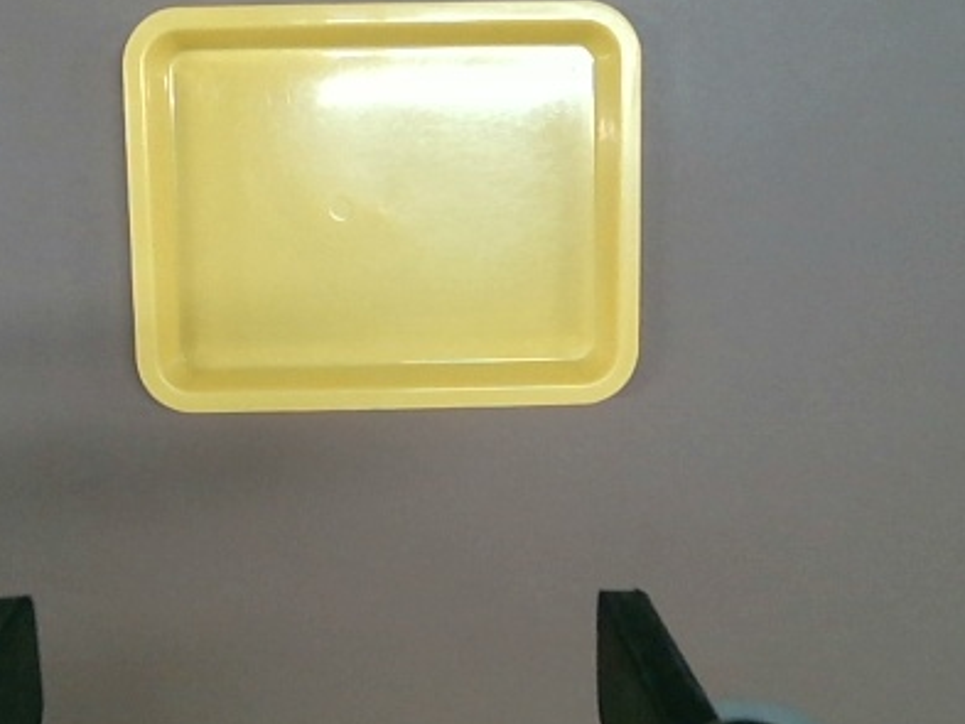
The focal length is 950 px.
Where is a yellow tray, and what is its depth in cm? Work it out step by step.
Position in the image: (384, 192)
Edge pixels: (130, 211), (636, 200)
Span in pixels = √((636 - 130)² + (211 - 200)²) = 506 px
Actual span ≈ 33.0 cm
Distance from the camera = focal length × actual span / span in pixels = 950 × 33.0 / 506 = 62.0 cm
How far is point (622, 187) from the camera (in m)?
0.621
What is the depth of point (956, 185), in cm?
64.2
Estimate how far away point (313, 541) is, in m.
0.670
